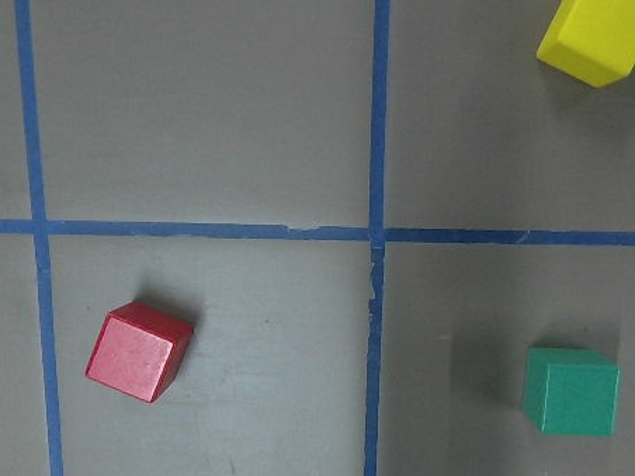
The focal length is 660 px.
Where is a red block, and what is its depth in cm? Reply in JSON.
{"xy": [142, 341], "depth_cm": 44.3}
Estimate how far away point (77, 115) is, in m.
0.453
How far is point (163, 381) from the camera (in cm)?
45.7
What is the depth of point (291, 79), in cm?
44.6
